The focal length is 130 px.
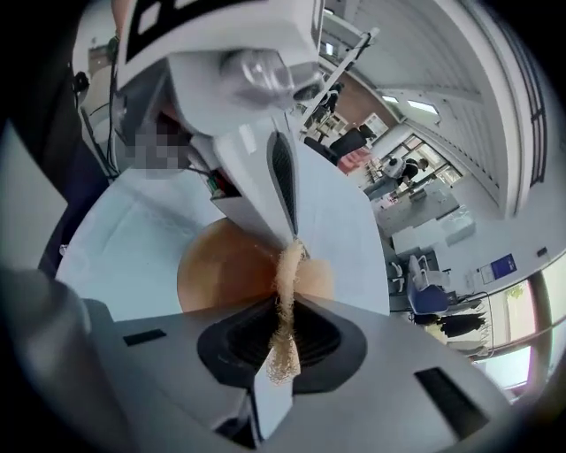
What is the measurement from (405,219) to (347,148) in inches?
82.65

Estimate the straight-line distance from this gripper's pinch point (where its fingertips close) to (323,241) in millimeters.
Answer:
188

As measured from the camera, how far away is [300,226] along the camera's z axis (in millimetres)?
261

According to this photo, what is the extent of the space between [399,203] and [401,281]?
6.191 ft

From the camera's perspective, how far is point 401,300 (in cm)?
169.4

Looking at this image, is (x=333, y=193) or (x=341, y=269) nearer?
(x=341, y=269)

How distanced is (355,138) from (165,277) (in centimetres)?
222.6

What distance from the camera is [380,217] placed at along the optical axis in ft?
9.830

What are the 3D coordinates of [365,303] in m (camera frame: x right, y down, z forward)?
(0.184, 0.175, 0.257)

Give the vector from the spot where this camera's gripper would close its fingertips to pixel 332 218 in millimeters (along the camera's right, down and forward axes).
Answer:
(122, -76, 217)

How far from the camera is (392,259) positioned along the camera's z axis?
79.37 inches

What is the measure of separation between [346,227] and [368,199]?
0.296m

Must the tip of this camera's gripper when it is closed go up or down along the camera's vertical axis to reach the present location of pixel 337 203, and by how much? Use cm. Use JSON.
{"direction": "up", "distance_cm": 12.1}

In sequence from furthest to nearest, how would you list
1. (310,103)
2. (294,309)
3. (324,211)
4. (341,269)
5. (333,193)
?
(310,103)
(333,193)
(324,211)
(341,269)
(294,309)

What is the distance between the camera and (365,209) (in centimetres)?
45.7

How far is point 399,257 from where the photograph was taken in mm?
2189

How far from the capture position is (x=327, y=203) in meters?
0.345

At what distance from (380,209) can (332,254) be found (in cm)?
397.5

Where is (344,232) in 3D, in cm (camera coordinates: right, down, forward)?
(14.9, 1.3, 32.3)

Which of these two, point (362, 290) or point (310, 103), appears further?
point (310, 103)

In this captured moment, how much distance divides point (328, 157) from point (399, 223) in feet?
7.363

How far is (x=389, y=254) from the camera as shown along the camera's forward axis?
207.0 cm

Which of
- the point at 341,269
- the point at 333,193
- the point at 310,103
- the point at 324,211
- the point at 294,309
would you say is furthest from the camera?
the point at 310,103

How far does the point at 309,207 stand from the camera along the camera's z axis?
0.984 ft

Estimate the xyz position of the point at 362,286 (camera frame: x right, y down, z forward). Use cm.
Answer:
(17.8, 13.8, 27.4)

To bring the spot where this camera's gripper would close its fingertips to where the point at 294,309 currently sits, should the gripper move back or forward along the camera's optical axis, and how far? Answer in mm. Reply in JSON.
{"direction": "back", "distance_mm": 21}
